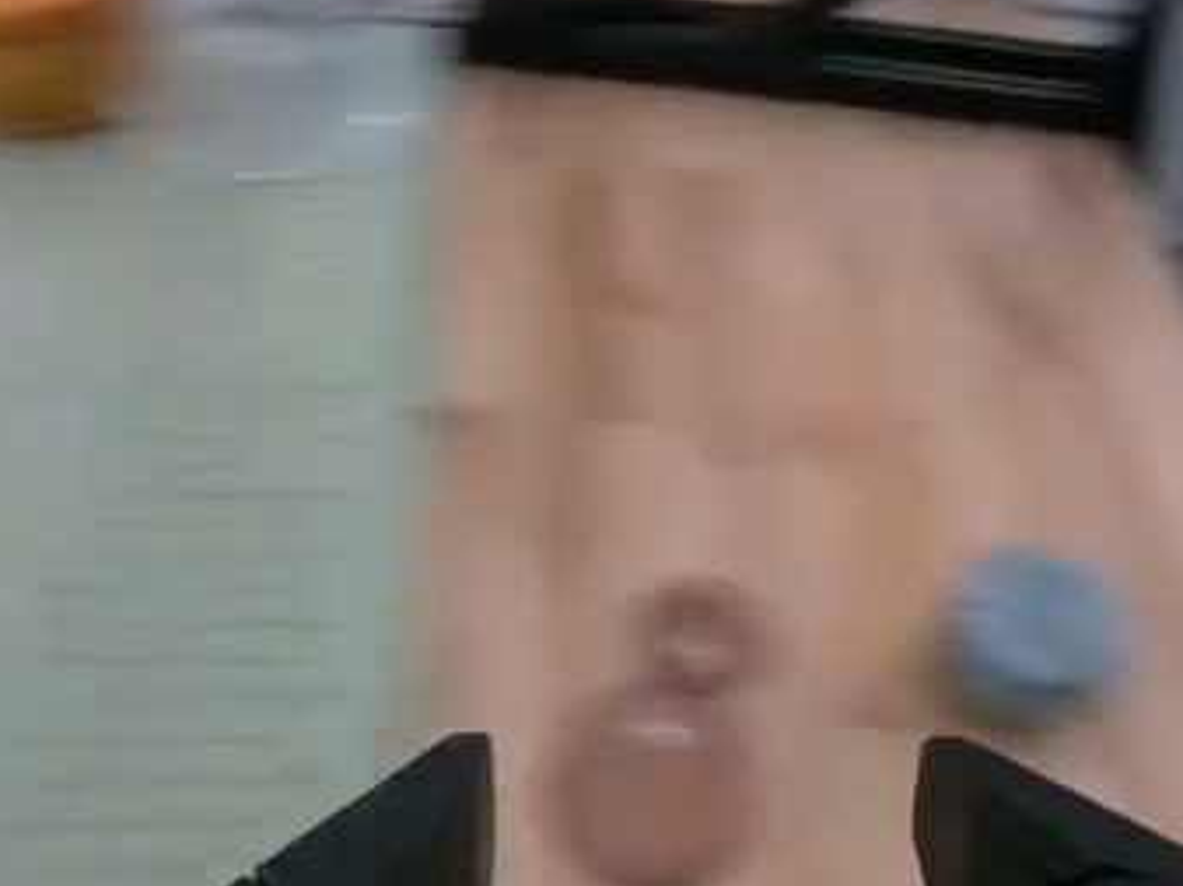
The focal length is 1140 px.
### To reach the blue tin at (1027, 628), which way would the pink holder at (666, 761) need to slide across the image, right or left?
Right

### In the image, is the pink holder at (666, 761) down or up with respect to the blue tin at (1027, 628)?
Down

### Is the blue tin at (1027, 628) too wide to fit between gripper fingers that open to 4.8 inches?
No

